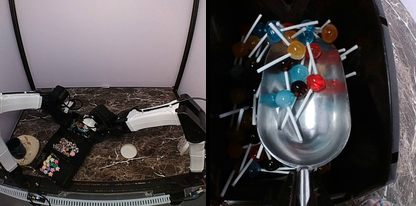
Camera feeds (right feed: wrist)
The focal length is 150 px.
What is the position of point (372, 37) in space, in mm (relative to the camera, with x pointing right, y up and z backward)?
(41, 45, -90)

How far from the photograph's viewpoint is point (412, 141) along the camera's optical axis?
0.211 metres

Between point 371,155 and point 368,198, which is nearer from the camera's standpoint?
point 371,155

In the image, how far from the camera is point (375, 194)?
16.8cm

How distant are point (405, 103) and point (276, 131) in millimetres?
219

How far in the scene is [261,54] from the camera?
0.381 feet

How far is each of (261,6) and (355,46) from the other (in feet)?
0.274

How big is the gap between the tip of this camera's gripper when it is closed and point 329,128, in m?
0.040

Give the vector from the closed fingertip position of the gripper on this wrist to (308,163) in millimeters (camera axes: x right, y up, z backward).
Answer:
(4, 14, 5)

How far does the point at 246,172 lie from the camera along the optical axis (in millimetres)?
104

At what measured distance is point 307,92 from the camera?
117mm

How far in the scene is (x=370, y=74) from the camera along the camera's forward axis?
94 mm

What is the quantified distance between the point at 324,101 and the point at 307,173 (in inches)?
2.28

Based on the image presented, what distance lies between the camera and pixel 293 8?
0.106 meters

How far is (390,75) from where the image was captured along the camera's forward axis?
3.10 inches

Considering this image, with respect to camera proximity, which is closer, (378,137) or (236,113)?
(378,137)

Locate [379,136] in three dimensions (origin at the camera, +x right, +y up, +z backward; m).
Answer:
(0.042, -0.020, -0.084)

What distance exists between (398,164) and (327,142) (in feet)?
0.556

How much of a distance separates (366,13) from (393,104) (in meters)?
0.069

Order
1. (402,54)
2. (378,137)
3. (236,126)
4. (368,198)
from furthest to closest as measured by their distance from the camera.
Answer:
(402,54)
(368,198)
(236,126)
(378,137)

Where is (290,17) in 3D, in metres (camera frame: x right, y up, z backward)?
(-0.019, 0.077, -0.117)

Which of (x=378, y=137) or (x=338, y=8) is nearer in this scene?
(x=378, y=137)

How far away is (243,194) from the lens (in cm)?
8.4

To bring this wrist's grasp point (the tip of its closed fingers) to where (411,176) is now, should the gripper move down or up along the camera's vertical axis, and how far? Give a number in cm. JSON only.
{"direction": "down", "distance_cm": 7.5}

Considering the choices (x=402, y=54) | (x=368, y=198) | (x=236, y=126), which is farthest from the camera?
(x=402, y=54)

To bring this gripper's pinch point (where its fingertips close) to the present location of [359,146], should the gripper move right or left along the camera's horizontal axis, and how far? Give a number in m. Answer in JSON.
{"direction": "right", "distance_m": 0.041}

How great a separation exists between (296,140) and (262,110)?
0.032m
